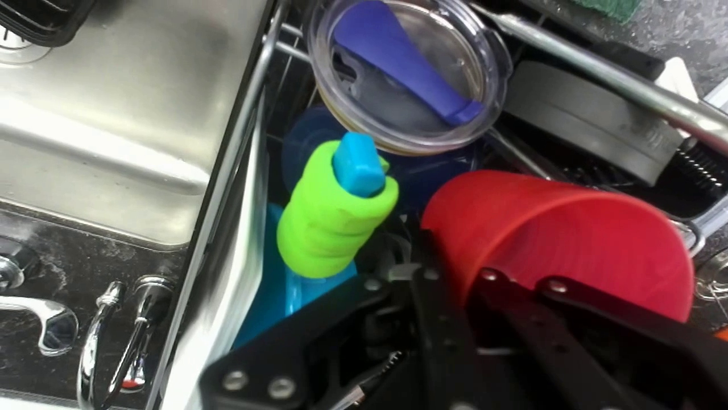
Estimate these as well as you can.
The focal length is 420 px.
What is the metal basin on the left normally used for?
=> Washing dishes
Estimate the distance from the camera to the cup located at 557,238. [cm]
=> 18.0 centimeters
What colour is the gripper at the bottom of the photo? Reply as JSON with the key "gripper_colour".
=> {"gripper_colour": "black"}
Which one's further back, the spot at pixel 656,222 or the spot at pixel 329,31?
=> the spot at pixel 329,31
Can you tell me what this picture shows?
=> A black gripper reaches into a rack of kitchen items, including a red cup and a clear lid, beside a metal sink.
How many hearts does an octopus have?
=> Three hearts
What's the distance from my viewpoint to the spot located at 409,86? [cm]
=> 17.2 centimeters
what depth is the spot at pixel 87,311 at
[cm]
=> 47.2 centimeters
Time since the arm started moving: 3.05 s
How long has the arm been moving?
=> The arm has been moving for 3.05 s.
